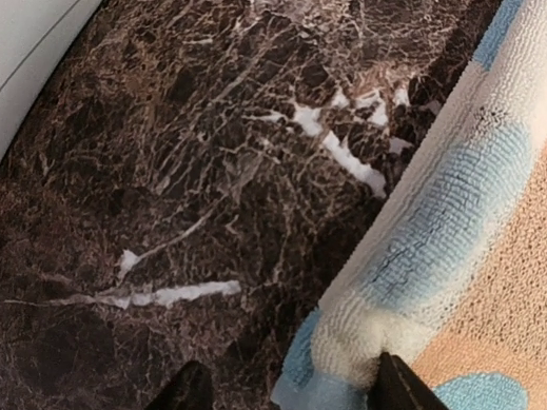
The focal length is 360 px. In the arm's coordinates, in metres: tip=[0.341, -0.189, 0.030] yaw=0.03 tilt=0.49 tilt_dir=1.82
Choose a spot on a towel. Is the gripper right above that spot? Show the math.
Towel: at (487, 277)
Going straight down, the gripper lands at: (293, 376)
Gap right in the image ≈ 0.057 m
Gap up in the image ≈ 0.025 m
Image right, in the arm's axes = (cos(yaw), sin(yaw)) = (cos(0.03), sin(0.03)) = (1.000, 0.030)
Image up, in the arm's axes = (-sin(yaw), cos(yaw)) = (-0.030, 1.000)
Move = gap right · image right + gap up · image up = 0.057 · (1.000, 0.030) + 0.025 · (-0.030, 1.000) = (0.056, 0.027) m
New position = tip + move = (0.341, -0.189) + (0.056, 0.027) = (0.397, -0.162) m
Distance to move = √(0.056² + 0.027²) = 0.062 m
Lined up (within 0.02 m)? 0.062 ≥ 0.02, so no
